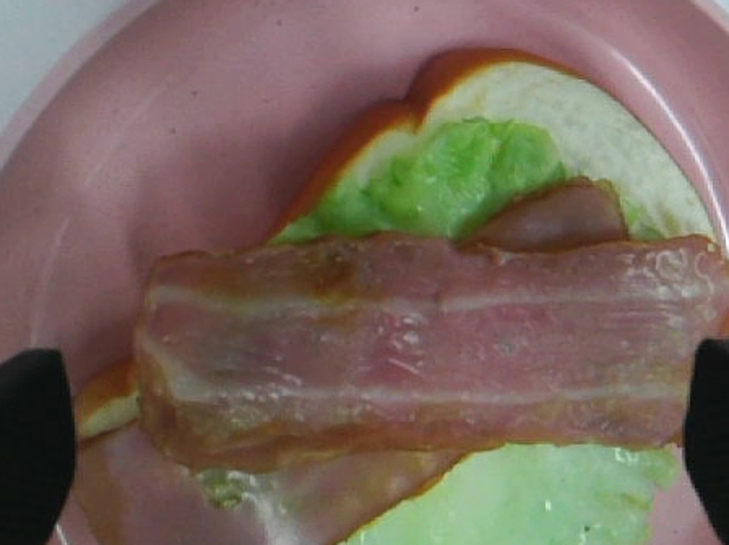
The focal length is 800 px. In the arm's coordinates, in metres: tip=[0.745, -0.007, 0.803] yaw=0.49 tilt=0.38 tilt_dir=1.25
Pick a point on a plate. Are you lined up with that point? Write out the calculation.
Plate: at (176, 130)
Spot straight below the gripper: (320, 331)
Error right in the picture ~ -0.026 m
Error up in the picture ~ 0.038 m
Picture right, in the arm's axes = (cos(yaw), sin(yaw)) = (cos(0.49), sin(0.49)) = (0.882, 0.471)
Picture up, in the arm's axes = (-sin(yaw), cos(yaw)) = (-0.471, 0.882)
Move = error right * picture right + error up * picture up = -0.026 * (0.882, 0.471) + 0.038 * (-0.471, 0.882) = (-0.041, 0.021) m
New position = tip + move = (0.745, -0.007) + (-0.041, 0.021) = (0.704, 0.014) m
Distance to move = sqrt((-0.041)**2 + 0.021**2) = 0.046 m
Lined up (within 0.02 m)? 0.046 >= 0.02, so no
